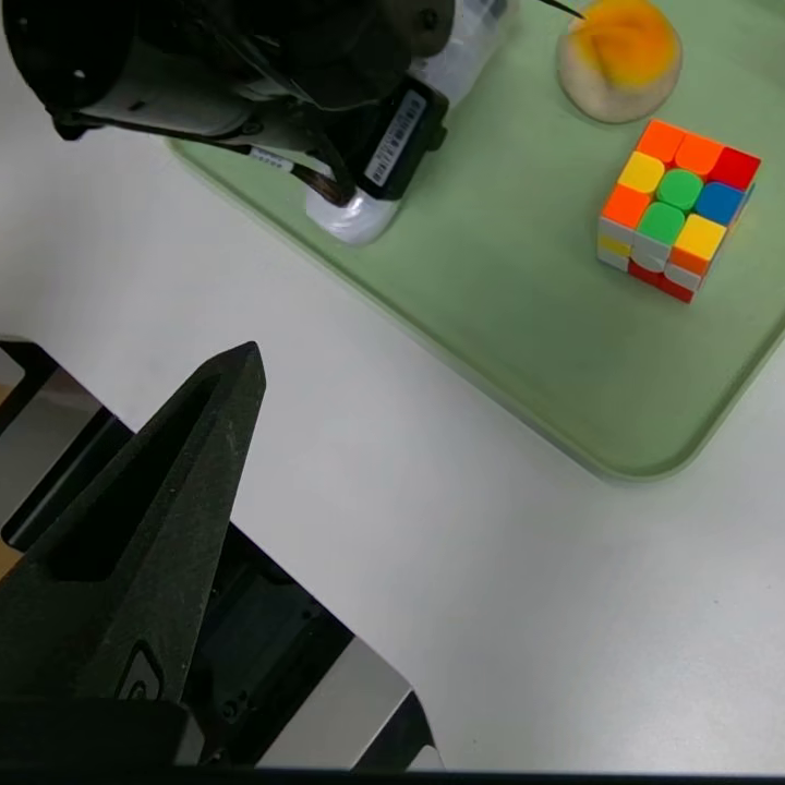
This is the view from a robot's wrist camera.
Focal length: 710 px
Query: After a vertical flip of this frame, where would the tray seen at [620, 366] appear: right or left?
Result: Right
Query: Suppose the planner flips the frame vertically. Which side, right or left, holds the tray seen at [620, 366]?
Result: Right
